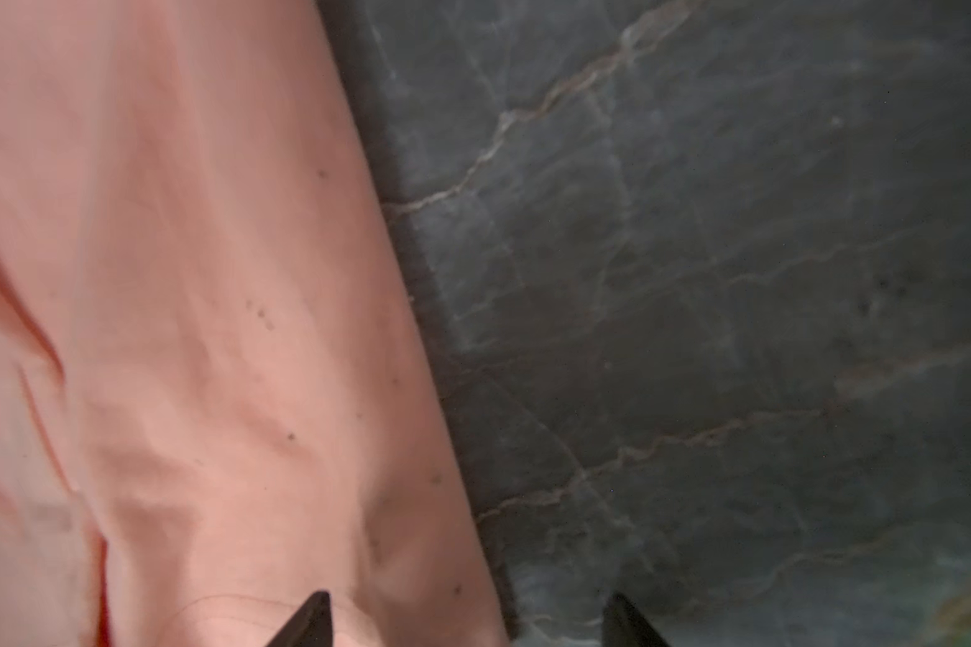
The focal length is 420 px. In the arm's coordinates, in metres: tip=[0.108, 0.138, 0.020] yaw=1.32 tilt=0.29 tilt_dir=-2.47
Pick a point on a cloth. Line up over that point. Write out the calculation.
Cloth: pixel (173, 441)
Where the gripper would land: (464, 609)
Offset right in the image ~ -0.073 m
Offset up in the image ~ 0.031 m
Image right, in the arm's axes = (cos(yaw), sin(yaw)) = (cos(1.32), sin(1.32)) = (0.248, 0.969)
Image up, in the arm's axes = (-sin(yaw), cos(yaw)) = (-0.969, 0.248)
Move = offset right * image right + offset up * image up = -0.073 * (0.248, 0.969) + 0.031 * (-0.969, 0.248) = (-0.048, -0.063) m
Target = tip + move = (0.108, 0.138) + (-0.048, -0.063) = (0.060, 0.075) m
Distance to move = sqrt((-0.048)**2 + (-0.063)**2) = 0.079 m
Lined up before moving (within 0.02 m)? 0.079 >= 0.02, so no
